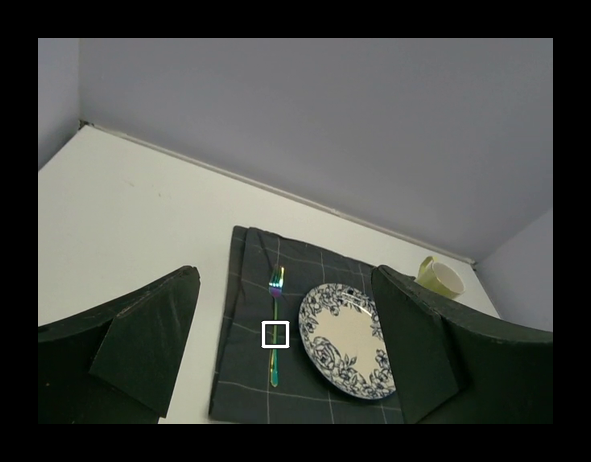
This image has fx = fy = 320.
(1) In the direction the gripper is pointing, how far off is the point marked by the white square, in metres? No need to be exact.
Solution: 0.11 m.
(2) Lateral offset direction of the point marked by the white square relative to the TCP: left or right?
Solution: Left.
